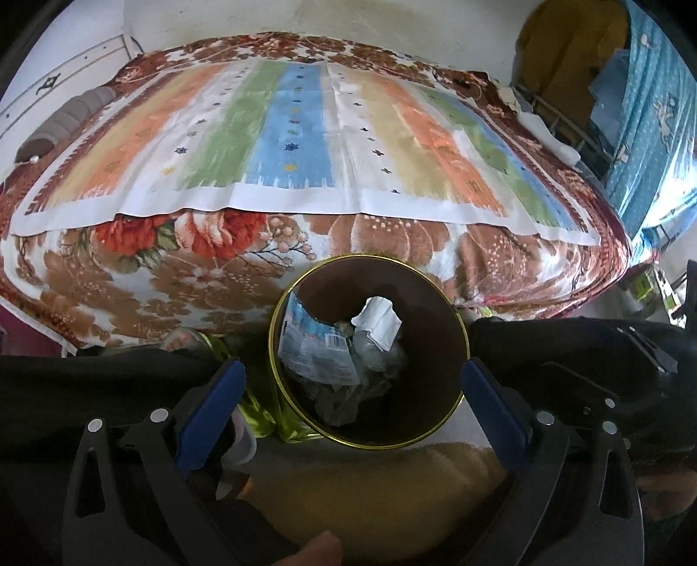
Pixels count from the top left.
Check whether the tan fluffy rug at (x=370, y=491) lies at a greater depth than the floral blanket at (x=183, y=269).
No.
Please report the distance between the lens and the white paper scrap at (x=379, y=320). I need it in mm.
379 millimetres.
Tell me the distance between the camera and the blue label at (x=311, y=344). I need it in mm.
364 millimetres.
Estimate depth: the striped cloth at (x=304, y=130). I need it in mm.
413 millimetres.
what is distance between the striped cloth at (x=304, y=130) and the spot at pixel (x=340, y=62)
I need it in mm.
734 millimetres.
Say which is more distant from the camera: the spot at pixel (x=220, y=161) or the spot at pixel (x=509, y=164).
The spot at pixel (x=509, y=164).
